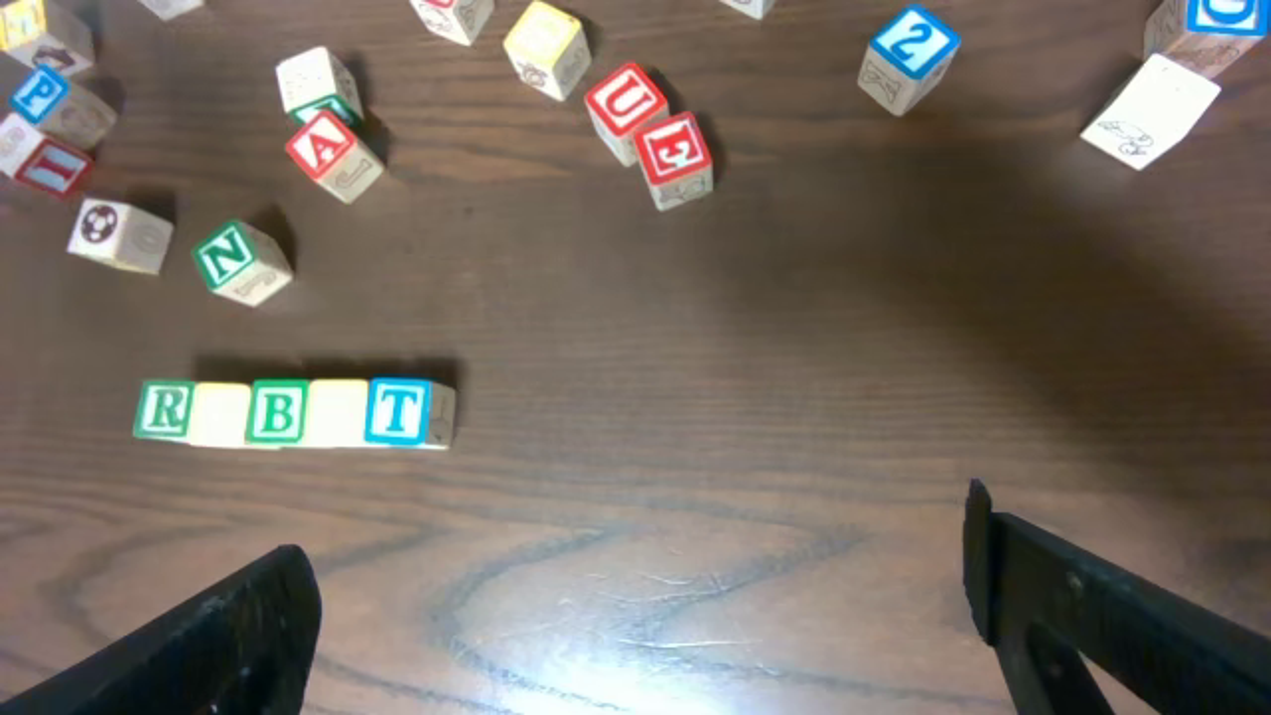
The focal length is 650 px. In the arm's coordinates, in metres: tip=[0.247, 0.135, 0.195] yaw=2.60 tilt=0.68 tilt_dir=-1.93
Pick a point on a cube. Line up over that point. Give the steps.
Cube: at (628, 106)
Where the gripper would land: (696, 538)
Offset right in the picture ~ -0.026 m
Offset up in the picture ~ 0.197 m
Picture right, in the arm's axes = (cos(yaw), sin(yaw)) = (cos(2.60), sin(2.60)) = (-0.857, 0.516)
Picture up, in the arm's axes = (-sin(yaw), cos(yaw)) = (-0.516, -0.857)
Move = offset right * picture right + offset up * picture up = -0.026 * (-0.857, 0.516) + 0.197 * (-0.516, -0.857) = (-0.079, -0.182) m
New position = tip + move = (0.247, 0.135) + (-0.079, -0.182) = (0.168, -0.047) m
Distance to move = sqrt((-0.079)**2 + (-0.182)**2) = 0.198 m
Already lined up (within 0.02 m)? 0.198 >= 0.02, so no
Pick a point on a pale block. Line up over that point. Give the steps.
Pale block: at (122, 237)
Where the gripper would land: (696, 538)
Offset right in the picture ~ -0.295 m
Offset up in the picture ~ 0.148 m
Picture right, in the arm's axes = (cos(yaw), sin(yaw)) = (cos(2.60), sin(2.60)) = (-0.857, 0.516)
Picture up, in the arm's axes = (-sin(yaw), cos(yaw)) = (-0.516, -0.857)
Move = offset right * picture right + offset up * picture up = -0.295 * (-0.857, 0.516) + 0.148 * (-0.516, -0.857) = (0.176, -0.279) m
New position = tip + move = (0.247, 0.135) + (0.176, -0.279) = (0.423, -0.144) m
Distance to move = sqrt(0.176**2 + (-0.279)**2) = 0.330 m
Already lined up (within 0.02 m)? 0.330 >= 0.02, so no
